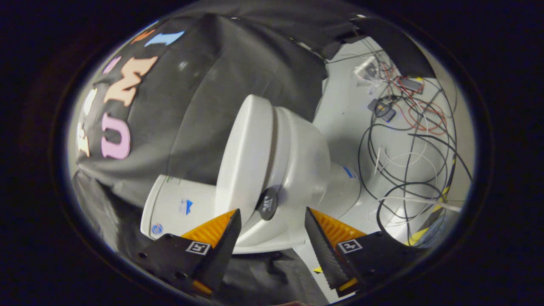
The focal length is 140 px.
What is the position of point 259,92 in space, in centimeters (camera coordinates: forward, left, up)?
(66.3, 8.7, 40.9)

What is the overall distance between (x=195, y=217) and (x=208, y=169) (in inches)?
15.01

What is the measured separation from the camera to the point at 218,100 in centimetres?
61.2

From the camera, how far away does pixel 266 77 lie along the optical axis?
641mm

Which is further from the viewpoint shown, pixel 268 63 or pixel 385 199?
pixel 268 63

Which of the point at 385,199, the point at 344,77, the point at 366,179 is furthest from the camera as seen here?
the point at 344,77

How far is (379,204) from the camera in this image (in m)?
0.330

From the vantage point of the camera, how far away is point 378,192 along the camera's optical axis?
1.142ft

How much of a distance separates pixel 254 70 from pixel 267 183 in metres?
0.735

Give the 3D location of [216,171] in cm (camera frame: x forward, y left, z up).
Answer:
(73.2, 33.3, -8.3)

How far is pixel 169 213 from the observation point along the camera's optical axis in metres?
0.338

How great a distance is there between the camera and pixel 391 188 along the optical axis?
310 millimetres

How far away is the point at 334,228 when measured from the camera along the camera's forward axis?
99 millimetres

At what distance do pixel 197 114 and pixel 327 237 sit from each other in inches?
29.33

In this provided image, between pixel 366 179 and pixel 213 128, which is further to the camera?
pixel 213 128

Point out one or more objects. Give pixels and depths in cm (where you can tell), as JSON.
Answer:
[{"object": "white toilet", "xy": [297, 161]}, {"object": "tank", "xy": [178, 205], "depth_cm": 38.5}, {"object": "white floor", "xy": [348, 114], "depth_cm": 54.2}]

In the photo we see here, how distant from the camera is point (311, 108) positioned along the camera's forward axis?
771 mm

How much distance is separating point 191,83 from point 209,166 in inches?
20.95
